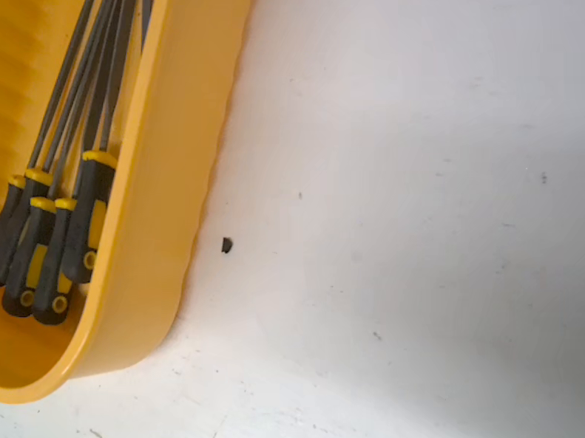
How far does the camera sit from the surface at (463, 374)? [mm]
Around 172 mm.
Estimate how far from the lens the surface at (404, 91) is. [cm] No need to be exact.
Close to 20 cm.
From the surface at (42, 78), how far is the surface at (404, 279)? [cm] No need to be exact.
Close to 23 cm.
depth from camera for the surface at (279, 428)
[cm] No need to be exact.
Its depth is about 19 cm.
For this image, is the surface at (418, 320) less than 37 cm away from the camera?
Yes.
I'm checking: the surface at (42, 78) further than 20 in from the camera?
No.
